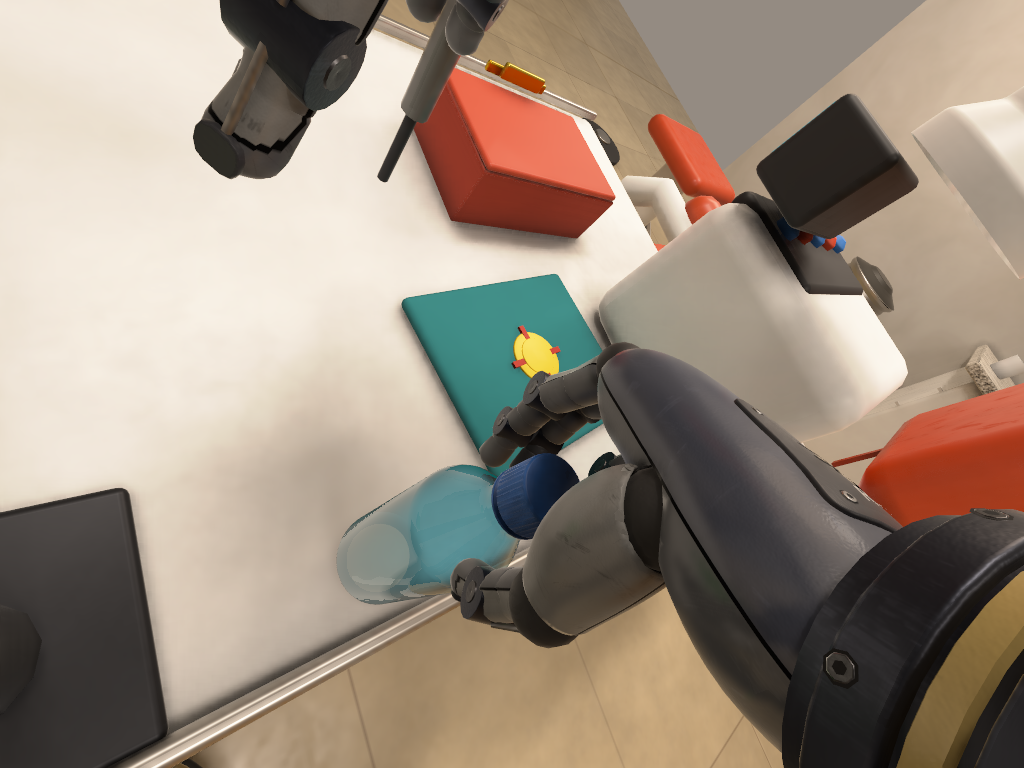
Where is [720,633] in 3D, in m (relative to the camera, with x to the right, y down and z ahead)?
(0.033, 0.040, 0.070)

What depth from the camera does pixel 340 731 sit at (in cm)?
85.8

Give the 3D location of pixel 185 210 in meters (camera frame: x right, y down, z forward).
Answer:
(-0.229, -0.122, 0.309)

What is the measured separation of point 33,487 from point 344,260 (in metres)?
0.237

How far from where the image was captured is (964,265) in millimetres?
2710

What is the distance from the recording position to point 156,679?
0.203m

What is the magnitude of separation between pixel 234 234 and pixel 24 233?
0.348 feet

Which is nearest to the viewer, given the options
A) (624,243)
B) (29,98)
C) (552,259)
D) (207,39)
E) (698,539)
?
(698,539)

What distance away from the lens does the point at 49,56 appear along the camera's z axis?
0.300 meters

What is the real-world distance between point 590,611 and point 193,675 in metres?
0.225

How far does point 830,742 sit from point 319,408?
0.306 metres

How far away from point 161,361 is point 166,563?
0.116m

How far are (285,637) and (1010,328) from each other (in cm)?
389.7

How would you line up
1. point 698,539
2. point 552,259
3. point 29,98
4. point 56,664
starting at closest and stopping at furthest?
1. point 698,539
2. point 56,664
3. point 29,98
4. point 552,259

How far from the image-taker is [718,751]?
1362 mm

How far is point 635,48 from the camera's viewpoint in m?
4.491

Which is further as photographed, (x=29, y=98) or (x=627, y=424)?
(x=29, y=98)

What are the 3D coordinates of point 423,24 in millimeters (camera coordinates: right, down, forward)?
(-442, -1795, 2204)

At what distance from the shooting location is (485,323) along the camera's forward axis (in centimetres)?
41.7

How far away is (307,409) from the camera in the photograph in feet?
0.984

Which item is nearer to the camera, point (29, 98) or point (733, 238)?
point (29, 98)

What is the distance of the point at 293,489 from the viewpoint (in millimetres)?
274

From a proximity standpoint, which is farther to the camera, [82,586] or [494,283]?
[494,283]
